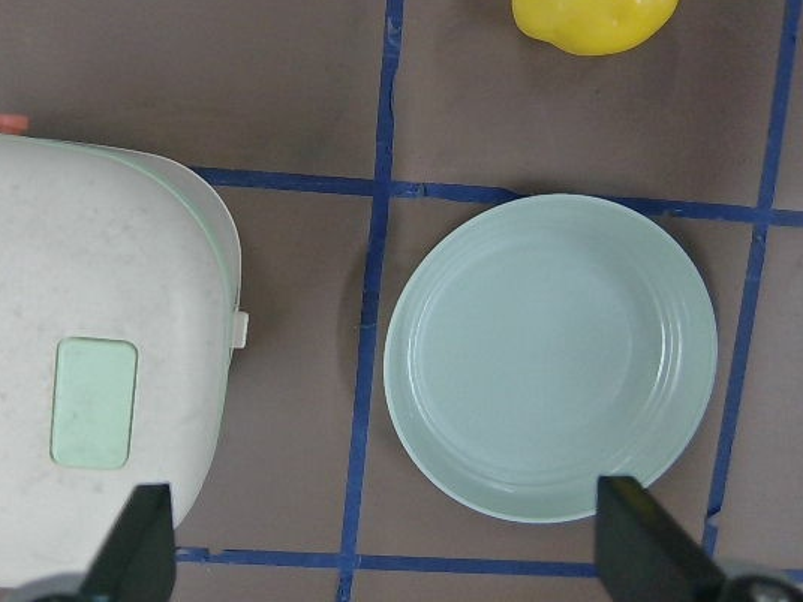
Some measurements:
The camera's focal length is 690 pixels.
fingertip-to-cooker at (9, 334) lateral offset (mm; positive means left): +117
the cooker at (9, 334) along-axis offset from the fingertips (mm): 71
Cam-frame end effector up/down to face the cooker at (9, 334): up
